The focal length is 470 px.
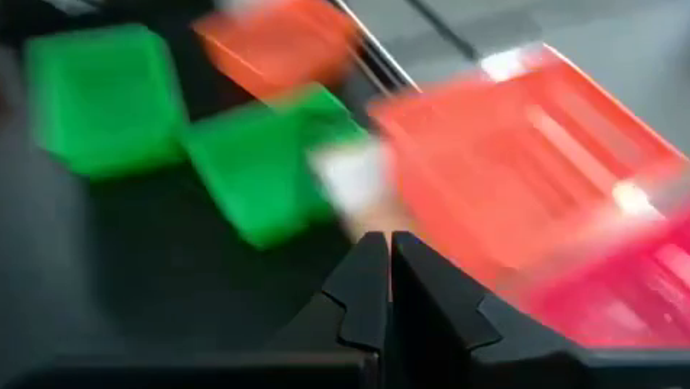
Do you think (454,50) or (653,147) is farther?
(454,50)

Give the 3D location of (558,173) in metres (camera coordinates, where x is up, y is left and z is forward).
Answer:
(0.013, -0.130, 0.282)

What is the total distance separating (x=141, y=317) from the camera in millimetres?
379

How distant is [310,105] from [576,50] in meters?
2.026

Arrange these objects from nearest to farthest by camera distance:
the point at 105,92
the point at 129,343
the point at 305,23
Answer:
1. the point at 129,343
2. the point at 105,92
3. the point at 305,23

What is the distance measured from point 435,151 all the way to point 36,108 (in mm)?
446

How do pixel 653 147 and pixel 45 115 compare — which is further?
pixel 45 115

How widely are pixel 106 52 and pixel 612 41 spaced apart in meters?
2.320

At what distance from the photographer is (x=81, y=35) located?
0.571 m

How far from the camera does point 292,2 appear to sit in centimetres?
58.7

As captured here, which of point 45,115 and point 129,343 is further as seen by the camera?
point 45,115

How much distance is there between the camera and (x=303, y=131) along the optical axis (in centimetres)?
48.4

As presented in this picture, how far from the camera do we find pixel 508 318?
0.218 ft

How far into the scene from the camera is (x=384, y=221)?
28.3 cm

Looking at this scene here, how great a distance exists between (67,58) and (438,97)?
406 millimetres

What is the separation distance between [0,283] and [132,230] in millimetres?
105

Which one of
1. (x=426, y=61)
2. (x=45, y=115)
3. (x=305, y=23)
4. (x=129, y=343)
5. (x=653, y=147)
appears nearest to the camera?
(x=653, y=147)

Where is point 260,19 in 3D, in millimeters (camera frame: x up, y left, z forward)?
(214, 103, 566)

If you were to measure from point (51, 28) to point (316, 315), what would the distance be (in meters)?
0.653

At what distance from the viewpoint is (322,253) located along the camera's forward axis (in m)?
0.429

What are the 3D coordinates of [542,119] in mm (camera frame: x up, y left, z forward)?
(49, -131, 305)

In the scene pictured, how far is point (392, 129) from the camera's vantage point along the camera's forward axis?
0.856 ft

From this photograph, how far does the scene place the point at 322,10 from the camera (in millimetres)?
578
